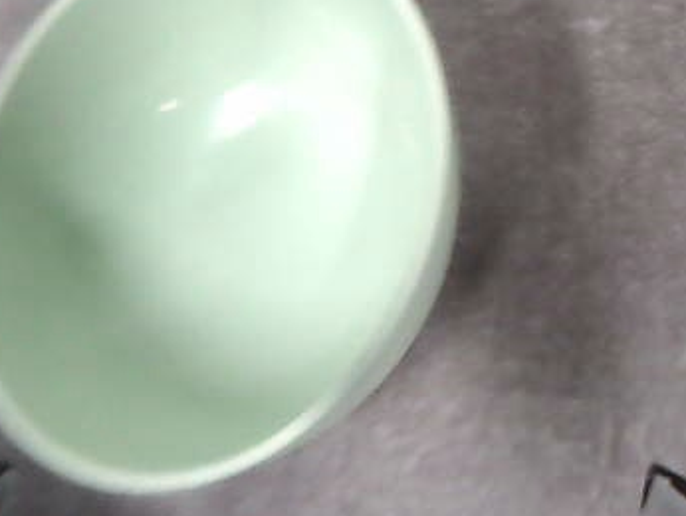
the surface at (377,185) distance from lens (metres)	0.24
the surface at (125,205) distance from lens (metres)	0.27
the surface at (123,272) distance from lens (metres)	0.27
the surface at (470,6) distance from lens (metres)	0.25
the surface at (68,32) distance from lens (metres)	0.24
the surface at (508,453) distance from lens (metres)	0.22
